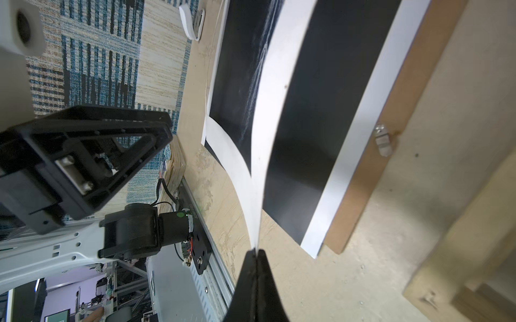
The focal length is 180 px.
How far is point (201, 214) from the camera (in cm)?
37.7
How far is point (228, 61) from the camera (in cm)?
30.0
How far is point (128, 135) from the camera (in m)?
0.140
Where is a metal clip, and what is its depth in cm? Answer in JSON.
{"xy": [382, 140], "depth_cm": 12.7}
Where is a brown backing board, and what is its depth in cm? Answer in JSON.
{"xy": [443, 14], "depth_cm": 10.7}
